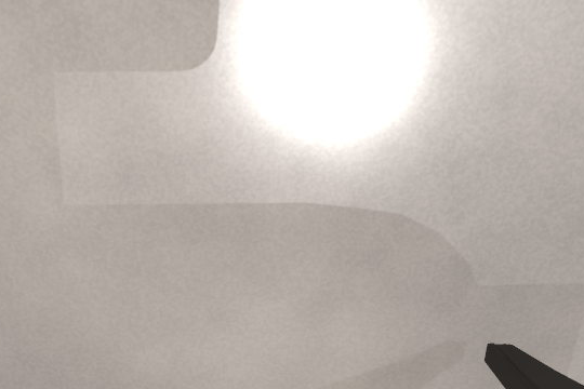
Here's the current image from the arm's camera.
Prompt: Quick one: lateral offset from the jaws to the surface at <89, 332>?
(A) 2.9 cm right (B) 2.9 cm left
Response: B

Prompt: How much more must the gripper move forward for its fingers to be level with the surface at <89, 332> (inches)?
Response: 0.2 in

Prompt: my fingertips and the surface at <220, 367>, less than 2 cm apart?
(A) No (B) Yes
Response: B

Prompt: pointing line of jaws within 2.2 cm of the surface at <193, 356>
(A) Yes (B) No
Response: A

